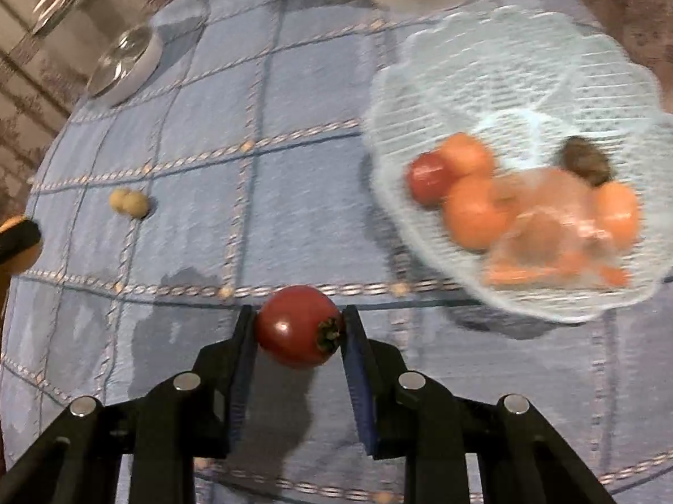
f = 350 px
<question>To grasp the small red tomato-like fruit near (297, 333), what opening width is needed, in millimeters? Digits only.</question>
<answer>29</answer>
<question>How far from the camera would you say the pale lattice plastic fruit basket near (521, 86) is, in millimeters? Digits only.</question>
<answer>206</answer>
